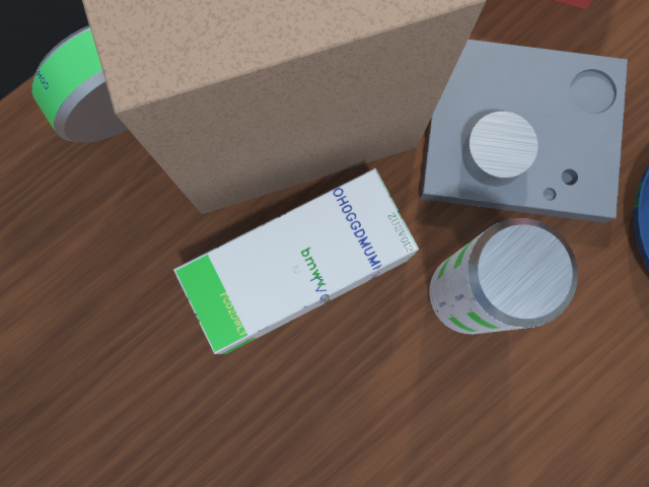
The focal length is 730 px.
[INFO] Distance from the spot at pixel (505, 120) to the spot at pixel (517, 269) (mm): 141
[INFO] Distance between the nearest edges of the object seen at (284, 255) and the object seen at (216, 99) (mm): 17
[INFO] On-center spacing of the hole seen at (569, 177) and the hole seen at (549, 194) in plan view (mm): 18
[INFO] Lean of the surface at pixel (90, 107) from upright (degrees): 0
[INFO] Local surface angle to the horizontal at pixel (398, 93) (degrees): 90
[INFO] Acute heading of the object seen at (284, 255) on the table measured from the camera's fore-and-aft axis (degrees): 61
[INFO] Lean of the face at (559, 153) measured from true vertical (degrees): 90
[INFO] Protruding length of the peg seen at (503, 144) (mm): 24
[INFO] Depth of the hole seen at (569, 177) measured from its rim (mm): 10
